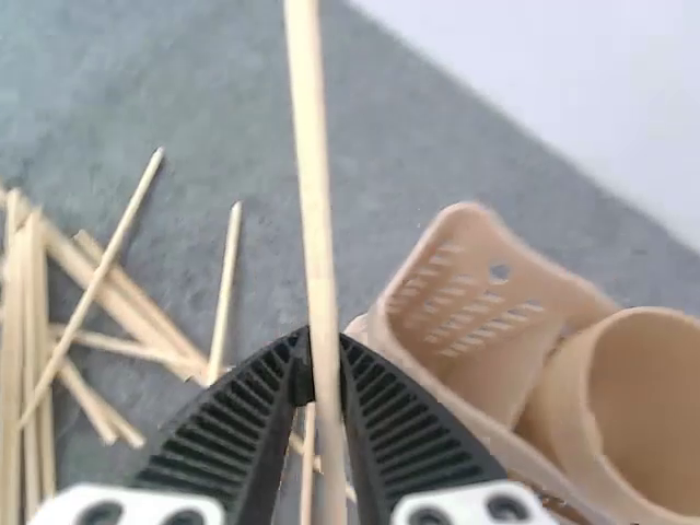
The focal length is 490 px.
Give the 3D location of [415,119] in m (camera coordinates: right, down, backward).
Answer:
(0.046, -0.123, -0.424)

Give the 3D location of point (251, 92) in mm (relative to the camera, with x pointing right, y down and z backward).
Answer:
(-88, -136, -395)

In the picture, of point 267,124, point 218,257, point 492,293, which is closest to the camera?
point 492,293

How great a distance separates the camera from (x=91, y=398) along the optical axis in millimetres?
284

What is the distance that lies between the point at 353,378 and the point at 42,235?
0.948 ft

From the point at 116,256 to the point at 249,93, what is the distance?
6.52 inches

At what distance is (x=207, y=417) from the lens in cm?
9.3

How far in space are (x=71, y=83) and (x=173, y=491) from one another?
0.376 meters

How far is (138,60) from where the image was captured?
38.2 cm

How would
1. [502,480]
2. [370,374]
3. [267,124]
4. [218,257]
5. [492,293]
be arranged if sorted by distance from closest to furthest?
[502,480], [370,374], [492,293], [218,257], [267,124]

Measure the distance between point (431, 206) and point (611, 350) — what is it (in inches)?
8.00

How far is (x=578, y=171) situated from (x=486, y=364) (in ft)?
0.846

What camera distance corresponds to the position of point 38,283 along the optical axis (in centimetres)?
30.5

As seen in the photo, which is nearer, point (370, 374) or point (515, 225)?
point (370, 374)

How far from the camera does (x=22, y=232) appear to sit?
0.314 m

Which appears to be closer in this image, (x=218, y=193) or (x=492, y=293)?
(x=492, y=293)

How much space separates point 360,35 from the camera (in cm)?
44.5

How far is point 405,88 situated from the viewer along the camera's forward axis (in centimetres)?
43.5

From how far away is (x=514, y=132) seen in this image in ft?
1.464

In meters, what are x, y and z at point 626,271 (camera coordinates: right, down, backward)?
(0.223, 0.007, -0.417)

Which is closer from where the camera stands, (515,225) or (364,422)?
(364,422)

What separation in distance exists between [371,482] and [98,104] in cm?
37.0

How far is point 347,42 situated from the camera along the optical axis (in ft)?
1.439
